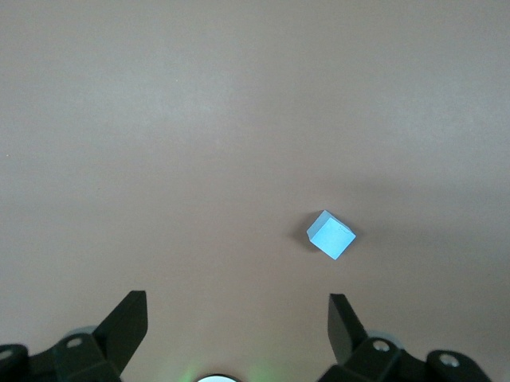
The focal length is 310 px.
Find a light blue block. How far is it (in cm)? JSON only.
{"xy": [330, 235], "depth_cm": 56.7}
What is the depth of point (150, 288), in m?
0.67
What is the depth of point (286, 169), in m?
0.61
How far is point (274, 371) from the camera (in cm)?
68.9
